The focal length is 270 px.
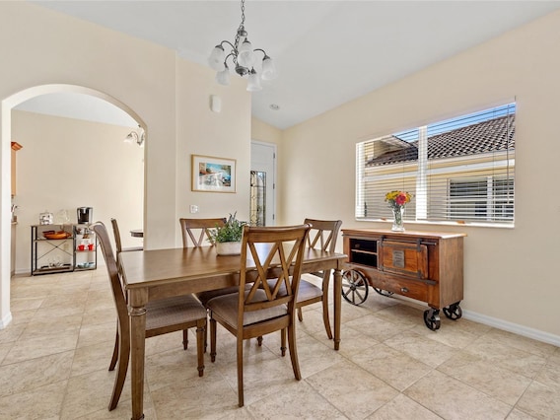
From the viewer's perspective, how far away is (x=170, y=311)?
167 cm

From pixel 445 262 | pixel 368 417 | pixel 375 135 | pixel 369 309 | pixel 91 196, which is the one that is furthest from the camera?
pixel 91 196

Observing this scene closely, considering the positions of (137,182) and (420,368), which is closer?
(420,368)

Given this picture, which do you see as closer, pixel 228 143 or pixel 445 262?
pixel 445 262

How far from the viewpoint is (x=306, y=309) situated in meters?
2.99

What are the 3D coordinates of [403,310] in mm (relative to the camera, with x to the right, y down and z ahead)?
(1379, 1115, 2984)

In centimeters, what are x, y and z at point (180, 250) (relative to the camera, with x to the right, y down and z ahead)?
(-85, 35, 228)

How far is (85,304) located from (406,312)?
3.66 m

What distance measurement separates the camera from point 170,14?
279 centimetres

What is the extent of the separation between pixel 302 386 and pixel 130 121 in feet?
17.1

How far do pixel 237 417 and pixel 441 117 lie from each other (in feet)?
10.8

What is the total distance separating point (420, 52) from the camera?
288 centimetres

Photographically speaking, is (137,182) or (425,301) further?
(137,182)

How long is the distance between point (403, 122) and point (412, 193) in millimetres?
886

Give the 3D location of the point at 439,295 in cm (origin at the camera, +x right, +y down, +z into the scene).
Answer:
(145, 78, 244)

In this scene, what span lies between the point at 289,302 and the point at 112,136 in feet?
16.5

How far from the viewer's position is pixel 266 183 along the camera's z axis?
532cm

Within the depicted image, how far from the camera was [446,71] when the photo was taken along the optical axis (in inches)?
114

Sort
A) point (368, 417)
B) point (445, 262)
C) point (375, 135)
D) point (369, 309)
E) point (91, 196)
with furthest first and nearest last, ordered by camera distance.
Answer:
point (91, 196) > point (375, 135) > point (369, 309) > point (445, 262) > point (368, 417)

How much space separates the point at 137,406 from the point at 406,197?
9.48 feet

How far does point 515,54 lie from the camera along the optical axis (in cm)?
241

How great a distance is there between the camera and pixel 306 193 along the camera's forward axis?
491 centimetres

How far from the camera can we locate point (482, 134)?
269 centimetres
